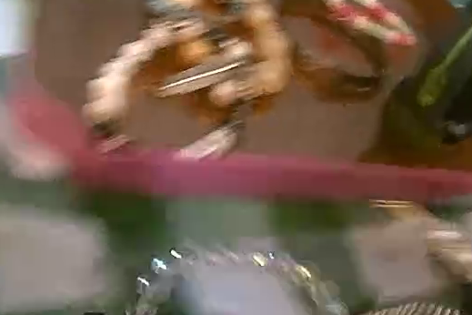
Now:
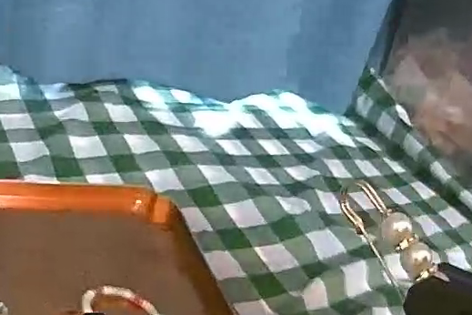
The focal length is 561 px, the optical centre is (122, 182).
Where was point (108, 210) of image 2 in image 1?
out of view
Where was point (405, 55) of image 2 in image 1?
out of view
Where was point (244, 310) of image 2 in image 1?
out of view
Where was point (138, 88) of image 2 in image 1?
out of view
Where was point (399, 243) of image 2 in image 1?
out of view
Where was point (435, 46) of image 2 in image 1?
out of view
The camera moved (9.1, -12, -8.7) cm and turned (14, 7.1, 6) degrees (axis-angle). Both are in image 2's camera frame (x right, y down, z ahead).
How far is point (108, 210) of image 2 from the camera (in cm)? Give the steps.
Same point in image 1: out of view, so can't triangulate
Depth: about 48.4 cm
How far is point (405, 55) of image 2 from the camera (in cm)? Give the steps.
Same point in image 1: out of view, so can't triangulate
Depth: about 73.4 cm
